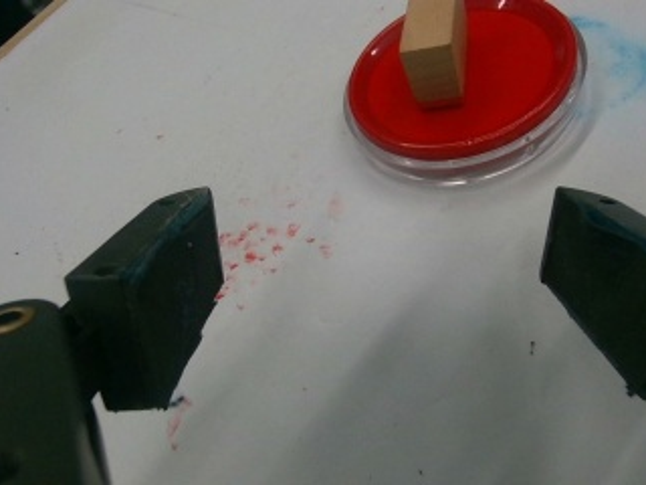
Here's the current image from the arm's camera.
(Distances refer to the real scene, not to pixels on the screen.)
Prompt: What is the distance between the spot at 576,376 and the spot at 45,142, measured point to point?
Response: Roughly 0.285 m.

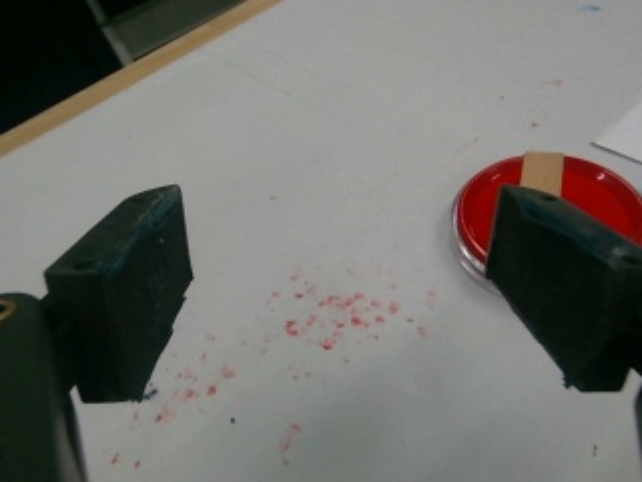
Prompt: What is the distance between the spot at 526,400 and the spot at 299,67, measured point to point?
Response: Roughly 0.290 m.

